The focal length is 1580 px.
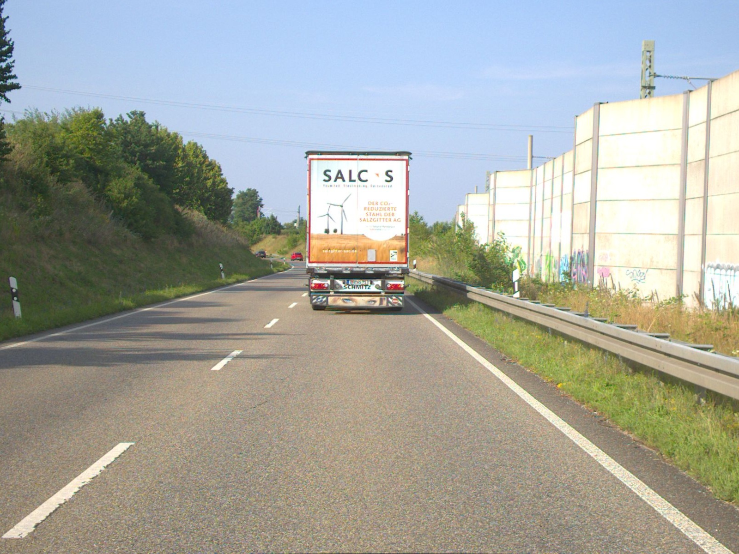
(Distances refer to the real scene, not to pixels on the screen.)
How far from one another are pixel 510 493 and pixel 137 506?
241cm

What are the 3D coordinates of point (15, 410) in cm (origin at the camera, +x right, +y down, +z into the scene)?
(-347, 130, 1558)

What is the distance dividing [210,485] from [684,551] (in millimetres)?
3612

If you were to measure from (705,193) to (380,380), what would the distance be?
26050 millimetres

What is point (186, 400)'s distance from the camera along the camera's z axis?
1674 cm

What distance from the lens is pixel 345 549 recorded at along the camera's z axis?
27.4 ft

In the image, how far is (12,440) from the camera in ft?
43.1

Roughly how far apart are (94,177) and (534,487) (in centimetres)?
6579

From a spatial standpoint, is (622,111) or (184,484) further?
(622,111)

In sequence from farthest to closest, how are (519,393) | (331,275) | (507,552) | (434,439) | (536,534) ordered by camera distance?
1. (331,275)
2. (519,393)
3. (434,439)
4. (536,534)
5. (507,552)

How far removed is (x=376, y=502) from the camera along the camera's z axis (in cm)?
1001

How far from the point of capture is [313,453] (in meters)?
12.4

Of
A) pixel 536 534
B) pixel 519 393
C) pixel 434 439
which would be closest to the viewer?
pixel 536 534

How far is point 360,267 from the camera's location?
38.4 m

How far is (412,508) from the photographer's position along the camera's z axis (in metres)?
9.78

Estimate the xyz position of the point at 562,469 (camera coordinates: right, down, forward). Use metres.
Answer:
(1.40, 1.39, 11.53)

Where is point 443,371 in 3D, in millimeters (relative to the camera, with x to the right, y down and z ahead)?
(998, 1263, 21241)

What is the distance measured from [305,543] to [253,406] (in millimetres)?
7911

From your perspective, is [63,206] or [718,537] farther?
[63,206]

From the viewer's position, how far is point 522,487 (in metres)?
10.6

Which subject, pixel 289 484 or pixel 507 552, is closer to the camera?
pixel 507 552

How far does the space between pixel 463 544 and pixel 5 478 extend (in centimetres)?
383

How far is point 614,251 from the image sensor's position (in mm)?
49159
